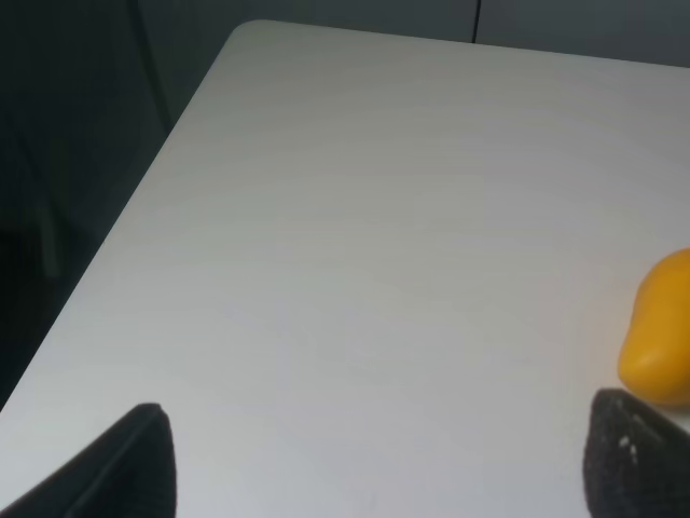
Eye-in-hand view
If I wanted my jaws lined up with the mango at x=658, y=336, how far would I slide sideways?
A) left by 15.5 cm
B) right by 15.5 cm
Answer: B)
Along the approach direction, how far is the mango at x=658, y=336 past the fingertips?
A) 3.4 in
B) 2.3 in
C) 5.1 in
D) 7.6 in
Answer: D)
